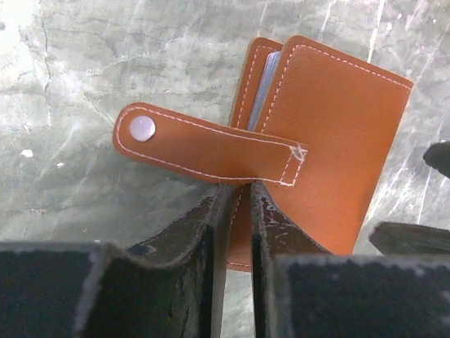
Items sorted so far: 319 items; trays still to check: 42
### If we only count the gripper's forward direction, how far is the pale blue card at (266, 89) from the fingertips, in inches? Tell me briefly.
About 1.2 in.

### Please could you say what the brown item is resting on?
A grey, marbled-looking surface

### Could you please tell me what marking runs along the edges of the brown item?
A line of pale stitching

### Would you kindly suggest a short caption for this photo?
Gripper over a brown stitched wallet

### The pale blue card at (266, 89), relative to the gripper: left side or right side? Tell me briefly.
Looks like right.

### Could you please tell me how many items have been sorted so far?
So far, 319 items have been sorted.

